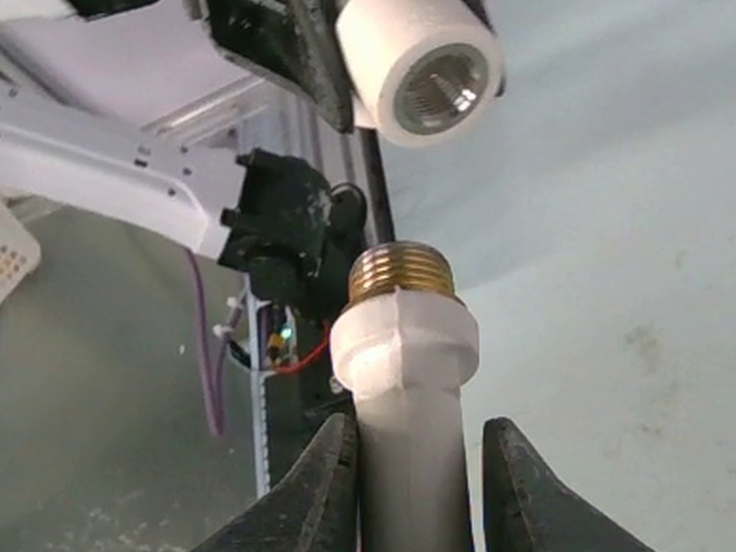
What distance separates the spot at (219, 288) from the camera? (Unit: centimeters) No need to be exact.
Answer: 76 cm
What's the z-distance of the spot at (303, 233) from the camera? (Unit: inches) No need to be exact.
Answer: 23 in
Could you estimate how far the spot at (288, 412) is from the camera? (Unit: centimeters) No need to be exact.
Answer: 65 cm
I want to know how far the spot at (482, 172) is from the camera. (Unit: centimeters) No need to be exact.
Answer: 69 cm
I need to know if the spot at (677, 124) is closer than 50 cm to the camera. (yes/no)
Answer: no
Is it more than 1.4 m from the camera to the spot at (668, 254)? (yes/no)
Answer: no
